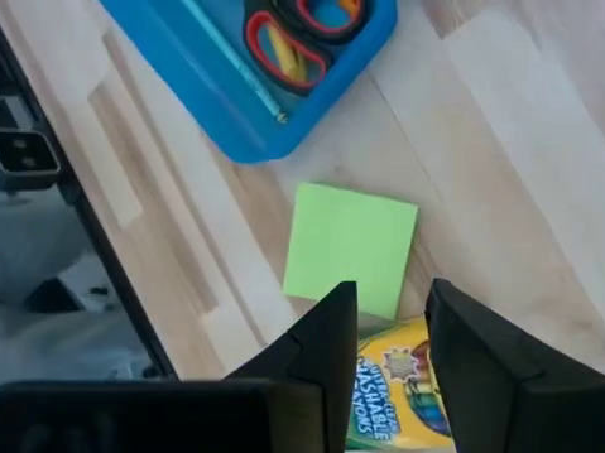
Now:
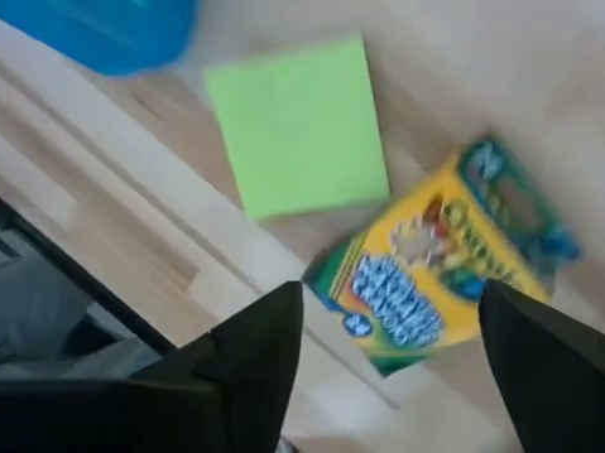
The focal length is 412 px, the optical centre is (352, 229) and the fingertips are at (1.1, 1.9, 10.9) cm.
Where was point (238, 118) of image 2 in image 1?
[310, 224]
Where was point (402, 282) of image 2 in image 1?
[381, 387]
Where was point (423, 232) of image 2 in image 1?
[409, 360]
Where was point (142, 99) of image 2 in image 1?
[239, 171]
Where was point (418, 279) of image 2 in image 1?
[393, 391]
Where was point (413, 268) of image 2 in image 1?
[393, 381]
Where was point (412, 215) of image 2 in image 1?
[405, 346]
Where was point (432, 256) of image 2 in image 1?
[409, 379]
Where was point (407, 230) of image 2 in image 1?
[398, 353]
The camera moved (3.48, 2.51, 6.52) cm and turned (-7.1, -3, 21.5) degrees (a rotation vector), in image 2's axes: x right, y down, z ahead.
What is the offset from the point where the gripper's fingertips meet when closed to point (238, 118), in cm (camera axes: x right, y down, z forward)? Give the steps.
Same point in image 1: (310, 224)
Lens distortion: small
Corrected for the turn = (310, 224) rotated by (7.1, 3, -21.5) degrees = (323, 186)
Shift in x = 323 - 238 = 85 px
Pixels from centre = 323 - 352 = -29 px
Depth = (focal length × move right - pixels from centre × move ahead) / shift = (412 × 3.48 - (-29) × 6.52) / 85 = (1433.76 - (-189.08)) / 85 = 1622.84 / 85 = 19.1 cm
Right of the camera = (x - centre x) × depth / focal length = (238 - 352) × 19.1 / 412 = -5.3 cm
Down from the camera = (y - centre y) × depth / focal length = (118 - 229) × 19.1 / 412 = -5.1 cm
From the fingertips = (right, down, depth) - fingertips = (-5.3, -5.1, 19.1) - (1.1, 1.9, 10.9) = (-6.4, -7.0, 8.2) cm
Is that point where the fingertips would close? no
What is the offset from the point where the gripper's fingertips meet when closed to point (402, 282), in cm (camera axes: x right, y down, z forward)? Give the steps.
Same point in image 1: (381, 387)
Lens distortion: small
Corrected for the turn = (381, 387) rotated by (7.1, 3, -21.5) degrees = (446, 308)
Shift in x = 446 - 402 = 44 px
Pixels from centre = 446 - 352 = 94 px
Depth = (focal length × move right - pixels from centre × move ahead) / shift = (412 × 3.48 - 94 × 6.52) / 44 = (1433.76 - 612.88) / 44 = 820.88 / 44 = 18.7 cm
Right of the camera = (x - centre x) × depth / focal length = (402 - 352) × 18.7 / 412 = 2.3 cm
Down from the camera = (y - centre y) × depth / focal length = (282 - 229) × 18.7 / 412 = 2.4 cm
From the fingertips = (right, down, depth) - fingertips = (2.3, 2.4, 18.7) - (1.1, 1.9, 10.9) = (1.2, 0.5, 7.8) cm
Is that point where the fingertips would close? no
